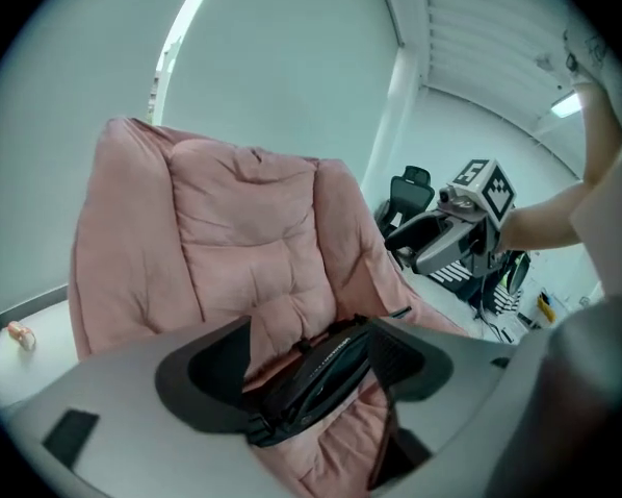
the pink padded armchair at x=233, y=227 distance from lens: 0.296 meters
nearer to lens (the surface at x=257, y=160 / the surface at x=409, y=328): The surface at x=409, y=328
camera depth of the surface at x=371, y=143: 1.441 meters
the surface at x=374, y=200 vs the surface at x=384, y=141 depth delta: 0.398 meters
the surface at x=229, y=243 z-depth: 0.303 meters
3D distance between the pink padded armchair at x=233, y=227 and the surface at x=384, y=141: 1.916 meters
